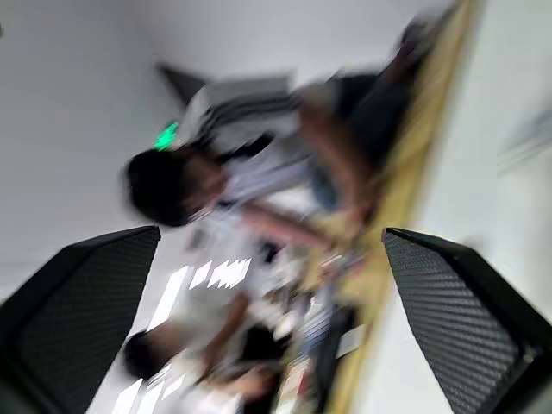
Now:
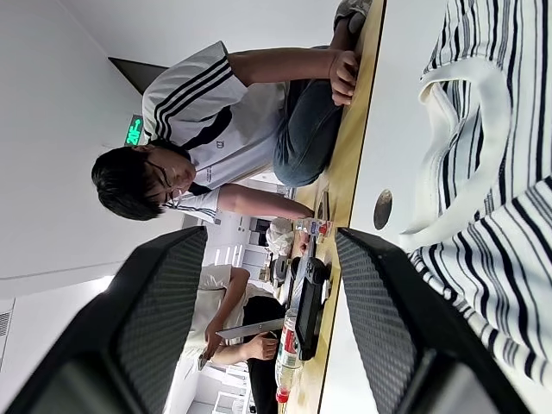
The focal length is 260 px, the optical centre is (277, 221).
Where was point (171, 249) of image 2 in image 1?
on the gripper
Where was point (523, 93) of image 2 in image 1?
out of view
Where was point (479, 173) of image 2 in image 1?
out of view
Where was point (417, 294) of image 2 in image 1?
on the gripper
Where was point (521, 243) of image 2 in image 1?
out of view
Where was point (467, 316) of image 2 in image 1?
out of view
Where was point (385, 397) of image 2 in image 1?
on the gripper
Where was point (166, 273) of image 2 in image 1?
on the gripper
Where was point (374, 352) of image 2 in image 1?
on the gripper
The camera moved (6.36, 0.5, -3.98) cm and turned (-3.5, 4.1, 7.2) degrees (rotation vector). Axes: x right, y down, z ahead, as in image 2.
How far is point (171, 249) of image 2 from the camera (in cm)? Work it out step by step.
Same point in image 1: it moves with the camera, so can't triangulate
Depth by eye ≈ 7.3 cm
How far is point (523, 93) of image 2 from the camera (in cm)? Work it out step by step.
Same point in image 1: out of view, so can't triangulate
Depth by eye ≈ 14.0 cm
